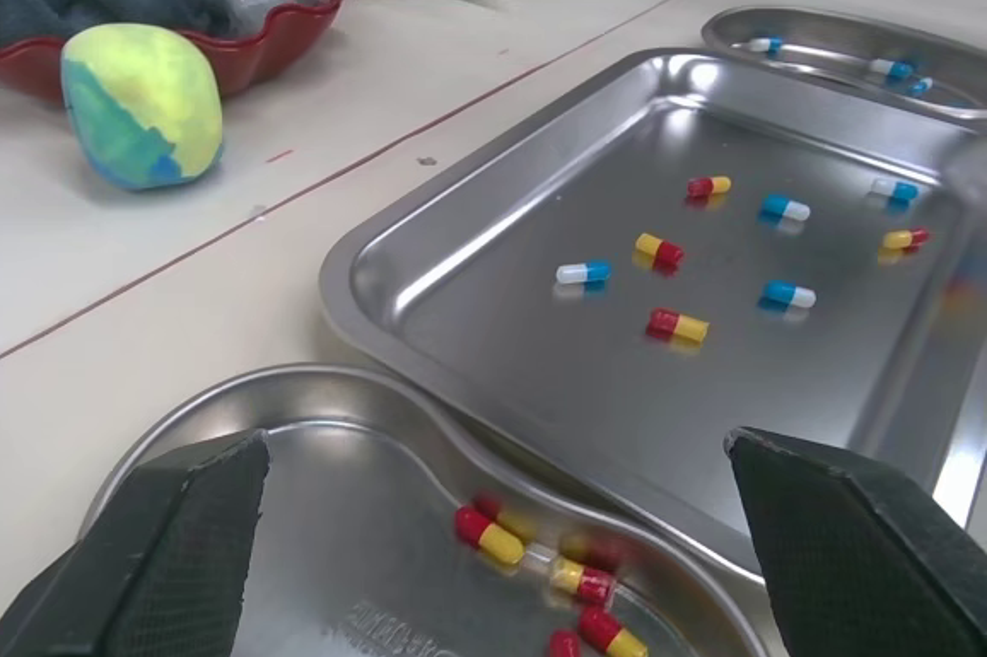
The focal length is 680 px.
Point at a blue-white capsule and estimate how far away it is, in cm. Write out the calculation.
Location: (788, 294)
Opposite edges: (766, 288), (813, 301)
Size in pixels = sqrt((813 - 766)^2 + (301 - 288)^2) = 49 px
True size ≈ 1.9 cm
Distance = focal length * true size / size in pixels = 680 * 1.9 / 49 = 26.4 cm
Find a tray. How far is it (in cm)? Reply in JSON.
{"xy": [438, 285], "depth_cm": 27.0}
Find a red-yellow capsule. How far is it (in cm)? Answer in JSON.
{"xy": [564, 652], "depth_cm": 16.4}
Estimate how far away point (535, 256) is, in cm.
28.6
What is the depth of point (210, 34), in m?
0.348
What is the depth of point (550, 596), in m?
0.178
